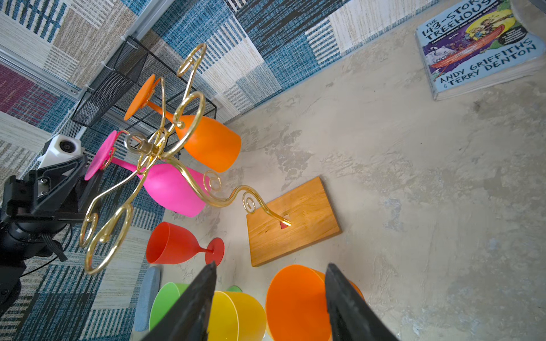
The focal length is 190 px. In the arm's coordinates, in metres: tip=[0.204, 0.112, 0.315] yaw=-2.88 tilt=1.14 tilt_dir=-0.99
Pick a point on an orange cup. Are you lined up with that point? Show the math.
Orange cup: at (296, 310)
Where the gripper would land if it went straight down: (375, 293)
Error right in the image ≈ -0.081 m
Error up in the image ≈ -0.019 m
Image right, in the arm's axes = (cos(yaw), sin(yaw)) = (cos(-2.88), sin(-2.88)) = (-0.966, -0.259)
Image up, in the arm's axes = (-sin(yaw), cos(yaw)) = (0.259, -0.966)
Move = error right · image right + error up · image up = -0.081 · (-0.966, -0.259) + (-0.019) · (0.259, -0.966) = (0.073, 0.039) m
New position = tip + move = (0.204, 0.112) + (0.073, 0.039) = (0.277, 0.151) m
Length of the move = √(0.073² + 0.039²) = 0.083 m
Lined up (within 0.02 m)? 0.083 ≥ 0.02, so no
